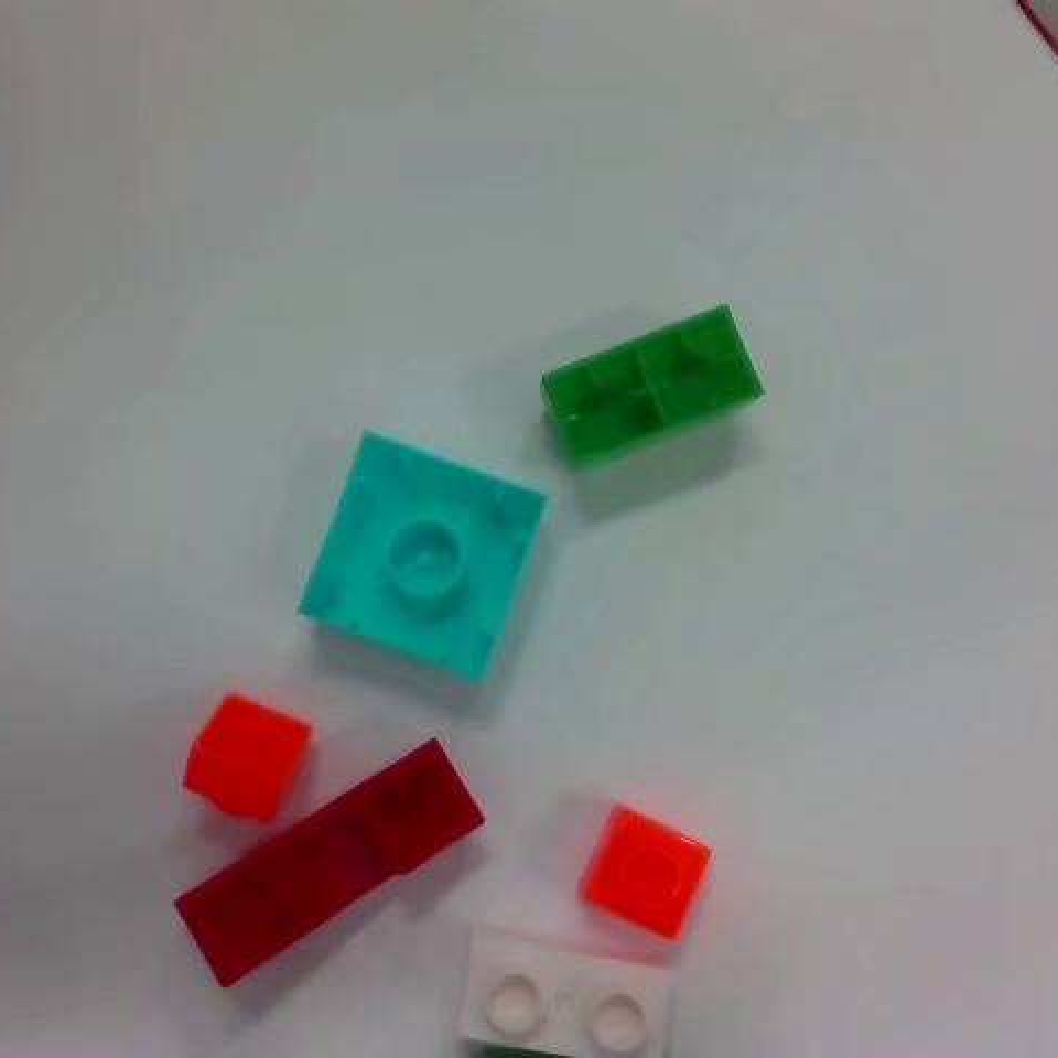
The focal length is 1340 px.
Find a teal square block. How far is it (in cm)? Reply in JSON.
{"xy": [422, 554], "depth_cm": 22.0}
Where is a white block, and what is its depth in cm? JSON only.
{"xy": [569, 1003], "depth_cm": 20.9}
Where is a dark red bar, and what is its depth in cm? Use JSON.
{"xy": [329, 862], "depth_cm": 21.3}
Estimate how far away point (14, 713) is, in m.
0.226
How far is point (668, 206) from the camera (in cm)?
22.9
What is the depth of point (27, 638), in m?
0.228
